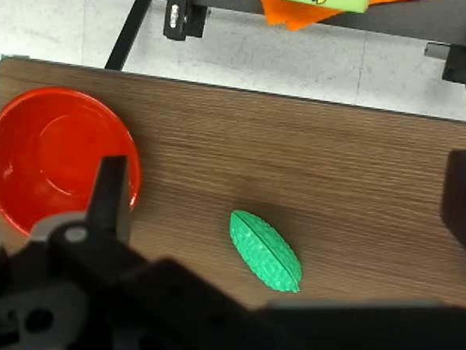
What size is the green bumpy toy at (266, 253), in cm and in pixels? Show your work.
True size ≈ 9.9 cm
Endpoints: (233, 211), (297, 291)
Size in pixels = sqrt((297 - 233)^2 + (291 - 211)^2) = 102 px
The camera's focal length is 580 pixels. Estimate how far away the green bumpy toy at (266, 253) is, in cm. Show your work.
Distance from the camera = focal length * true size / size in pixels = 580 * 9.9 / 102 = 56.3 cm
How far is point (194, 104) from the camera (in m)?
0.58
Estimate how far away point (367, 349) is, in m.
0.09
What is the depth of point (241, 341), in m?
0.08
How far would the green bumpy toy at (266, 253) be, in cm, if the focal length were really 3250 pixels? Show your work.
Distance from the camera = focal length * true size / size in pixels = 3250 * 9.9 / 102 = 315.4 cm
